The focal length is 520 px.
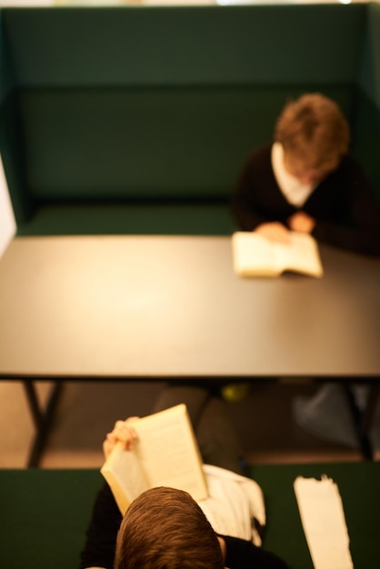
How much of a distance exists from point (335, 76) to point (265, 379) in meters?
1.67

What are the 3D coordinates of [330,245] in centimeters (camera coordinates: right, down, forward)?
(51, -14, 192)

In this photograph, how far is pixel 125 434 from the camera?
4.22 ft

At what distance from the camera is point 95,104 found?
2.46 metres

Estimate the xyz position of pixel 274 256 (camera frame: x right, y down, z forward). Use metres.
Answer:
(0.29, -0.10, 1.81)

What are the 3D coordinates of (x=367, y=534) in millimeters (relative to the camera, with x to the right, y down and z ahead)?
(451, 636, 1333)

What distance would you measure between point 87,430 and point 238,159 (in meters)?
1.46

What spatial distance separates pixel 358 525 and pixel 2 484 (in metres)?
0.96

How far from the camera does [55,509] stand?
140 cm

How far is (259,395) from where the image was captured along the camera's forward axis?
2.34 metres

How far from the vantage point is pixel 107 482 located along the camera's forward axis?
1.23m

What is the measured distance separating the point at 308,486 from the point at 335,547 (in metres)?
0.18

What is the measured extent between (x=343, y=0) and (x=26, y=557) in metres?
3.17

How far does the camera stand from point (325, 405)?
7.42ft

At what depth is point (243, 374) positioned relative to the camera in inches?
56.2

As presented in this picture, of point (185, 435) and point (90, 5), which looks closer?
point (185, 435)

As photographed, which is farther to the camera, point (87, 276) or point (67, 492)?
point (87, 276)

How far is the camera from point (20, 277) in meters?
1.75

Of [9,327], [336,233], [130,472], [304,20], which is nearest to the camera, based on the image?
[130,472]

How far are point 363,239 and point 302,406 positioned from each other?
2.60 ft

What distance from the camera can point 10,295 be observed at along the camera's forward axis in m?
1.68

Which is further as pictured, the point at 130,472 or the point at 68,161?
the point at 68,161

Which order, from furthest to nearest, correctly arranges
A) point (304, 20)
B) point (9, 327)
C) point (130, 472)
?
point (304, 20) → point (9, 327) → point (130, 472)
